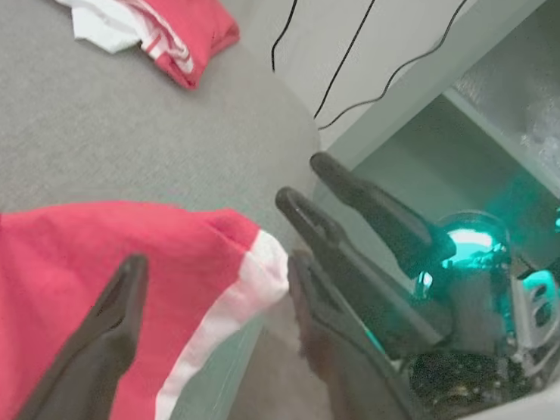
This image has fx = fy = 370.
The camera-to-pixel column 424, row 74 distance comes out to 77.0 centimetres.
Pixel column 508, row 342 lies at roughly 14.5 centimetres from the camera.
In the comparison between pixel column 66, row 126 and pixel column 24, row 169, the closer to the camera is pixel column 24, row 169.
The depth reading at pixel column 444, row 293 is 17.2 centimetres.
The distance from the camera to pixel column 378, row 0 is 76.7 centimetres.
